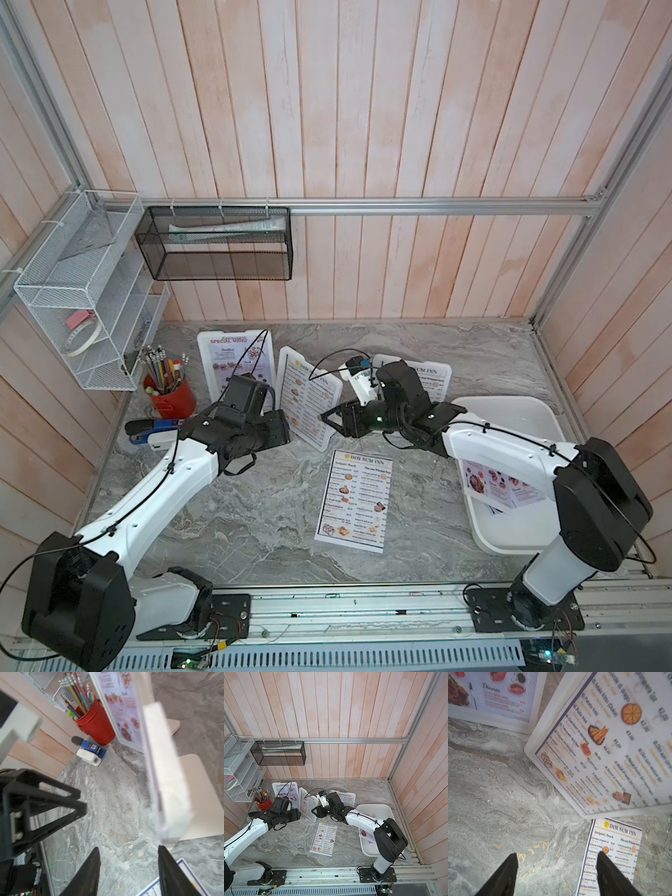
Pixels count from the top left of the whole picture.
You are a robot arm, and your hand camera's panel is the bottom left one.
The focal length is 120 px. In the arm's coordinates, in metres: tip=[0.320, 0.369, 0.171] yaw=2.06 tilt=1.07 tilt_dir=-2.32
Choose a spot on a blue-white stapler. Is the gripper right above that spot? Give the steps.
Blue-white stapler: pixel (92, 749)
Going straight down, the gripper lands at: (180, 857)
Offset right in the picture ≈ -0.222 m
Offset up in the picture ≈ 0.293 m
Picture right, in the arm's axes = (cos(yaw), sin(yaw)) = (cos(2.06), sin(2.06)) = (-0.470, 0.883)
Picture up, in the arm's axes = (-sin(yaw), cos(yaw)) = (-0.883, -0.470)
Move = offset right × picture right + offset up × picture up = -0.222 × (-0.470, 0.883) + 0.293 × (-0.883, -0.470) = (-0.154, -0.334) m
Target = tip + move = (0.320, 0.369) + (-0.154, -0.334) = (0.166, 0.035) m
Distance to move = √((-0.154)² + (-0.334)²) = 0.368 m
Lined up (within 0.02 m)? 0.368 ≥ 0.02, so no
